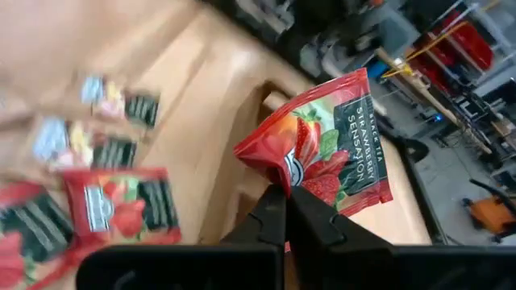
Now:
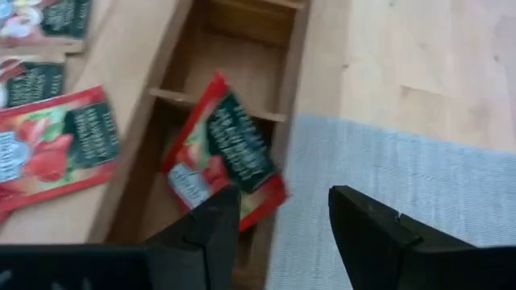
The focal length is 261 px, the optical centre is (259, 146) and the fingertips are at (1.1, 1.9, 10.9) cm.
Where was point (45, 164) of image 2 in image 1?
[127, 222]
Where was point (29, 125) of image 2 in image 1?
[111, 186]
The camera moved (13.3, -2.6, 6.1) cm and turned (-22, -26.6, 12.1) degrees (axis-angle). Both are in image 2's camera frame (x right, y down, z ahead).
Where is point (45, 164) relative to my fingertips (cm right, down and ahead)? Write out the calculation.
Match in image 1: (127, 222)
Lens distortion: small
Corrected for the turn = (127, 222) rotated by (22, 26.6, -12.1) degrees = (267, 127)
Shift in x = 267 - 45 = 222 px
Pixels from centre = 267 - 259 = 8 px
Depth = (focal length * move right - pixels from centre * move ahead) / shift = (261 * 13.3 - 8 * 6.1) / 222 = (3471.3 - 48.8) / 222 = 3422.5 / 222 = 15.4 cm
Right of the camera ~ -12.8 cm
Down from the camera ~ 1.1 cm
From the fingertips = (right, down, depth) - fingertips = (-12.8, 1.1, 15.4) - (1.1, 1.9, 10.9) = (-13.9, -0.8, 4.5) cm
Would closing now pinch that exact spot? no
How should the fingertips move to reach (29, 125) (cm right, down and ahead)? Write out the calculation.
Match in image 1: (111, 186)
Lens distortion: small
Corrected for the turn = (111, 186) rotated by (22, 26.6, -12.1) degrees = (246, 99)
Shift in x = 246 - 29 = 217 px
Pixels from centre = 246 - 259 = -13 px
Depth = (focal length * move right - pixels from centre * move ahead) / shift = (261 * 13.3 - (-13) * 6.1) / 217 = (3471.3 - (-79.3)) / 217 = 3550.6 / 217 = 16.4 cm
Right of the camera ~ -14.6 cm
Down from the camera ~ -1.4 cm
From the fingertips = (right, down, depth) - fingertips = (-14.6, -1.4, 16.4) - (1.1, 1.9, 10.9) = (-15.7, -3.3, 5.5) cm
Would closing now pinch that exact spot? no
